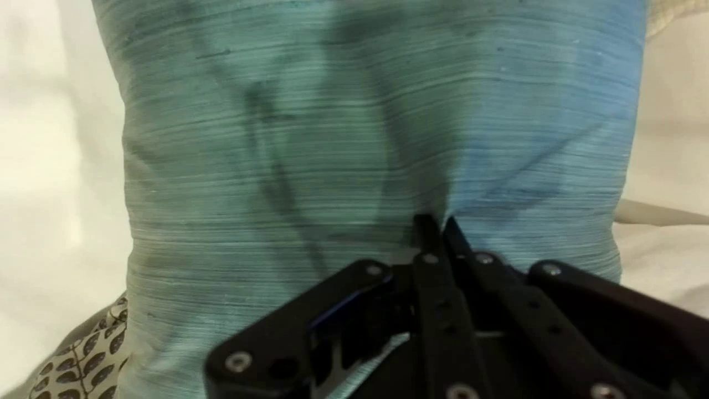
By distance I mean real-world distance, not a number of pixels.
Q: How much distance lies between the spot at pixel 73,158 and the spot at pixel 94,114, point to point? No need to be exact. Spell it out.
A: Forty-one millimetres.
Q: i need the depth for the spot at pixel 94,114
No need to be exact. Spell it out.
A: Three hundred forty-two millimetres.
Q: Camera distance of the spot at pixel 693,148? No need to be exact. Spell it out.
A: Four hundred three millimetres.
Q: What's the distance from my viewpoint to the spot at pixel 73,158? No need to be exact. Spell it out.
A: Three hundred forty-five millimetres.
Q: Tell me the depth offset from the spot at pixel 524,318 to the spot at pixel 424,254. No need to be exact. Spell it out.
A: Thirty-eight millimetres.
